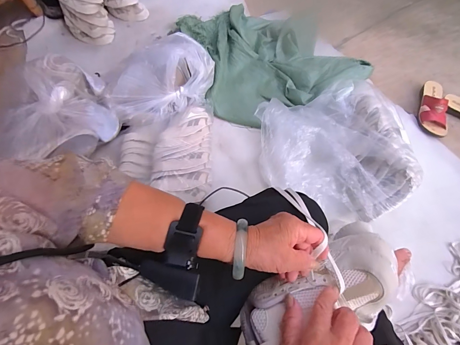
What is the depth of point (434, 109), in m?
0.924
